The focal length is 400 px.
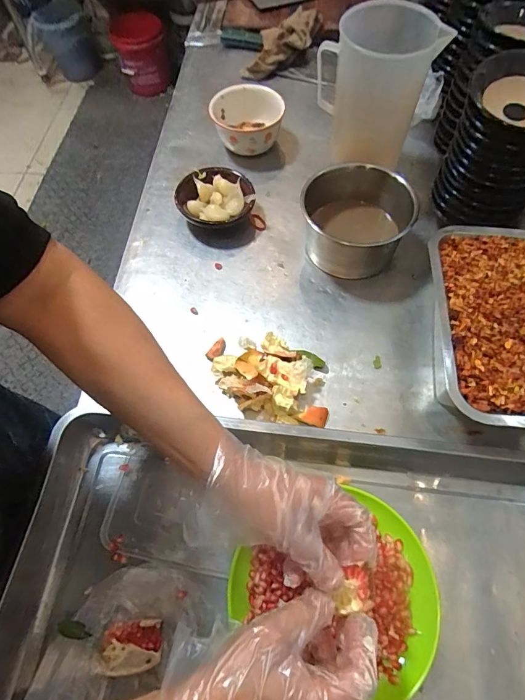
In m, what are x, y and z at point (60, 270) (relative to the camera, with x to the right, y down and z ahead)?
(-0.147, -0.057, 0.296)

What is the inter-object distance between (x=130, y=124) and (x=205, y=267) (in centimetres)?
182.5

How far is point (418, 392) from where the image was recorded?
0.490m

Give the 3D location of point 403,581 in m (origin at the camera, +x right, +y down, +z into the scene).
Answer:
(0.137, 0.225, 0.374)

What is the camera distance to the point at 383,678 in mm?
340

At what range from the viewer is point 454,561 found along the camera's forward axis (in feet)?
1.320

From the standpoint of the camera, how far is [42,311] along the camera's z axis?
292mm

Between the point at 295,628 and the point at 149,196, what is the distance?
0.632 m

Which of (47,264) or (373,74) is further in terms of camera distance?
(373,74)

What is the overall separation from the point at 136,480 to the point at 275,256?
370 millimetres

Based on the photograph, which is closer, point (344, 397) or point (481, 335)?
point (481, 335)

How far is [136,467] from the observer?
45.0 cm

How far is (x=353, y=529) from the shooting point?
1.054ft

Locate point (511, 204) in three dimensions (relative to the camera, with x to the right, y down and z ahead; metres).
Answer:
(0.329, -0.192, 0.522)

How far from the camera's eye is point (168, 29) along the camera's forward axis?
209.8cm

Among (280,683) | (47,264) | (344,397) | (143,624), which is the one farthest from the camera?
(344,397)

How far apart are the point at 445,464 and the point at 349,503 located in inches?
6.46

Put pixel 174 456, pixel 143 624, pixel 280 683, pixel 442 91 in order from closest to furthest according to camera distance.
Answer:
1. pixel 280 683
2. pixel 174 456
3. pixel 143 624
4. pixel 442 91

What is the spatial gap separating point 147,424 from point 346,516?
179 mm

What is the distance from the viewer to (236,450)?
1.039ft

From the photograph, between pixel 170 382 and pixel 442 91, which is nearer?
pixel 170 382

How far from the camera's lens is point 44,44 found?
6.567 ft

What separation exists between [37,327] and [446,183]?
54.0 centimetres
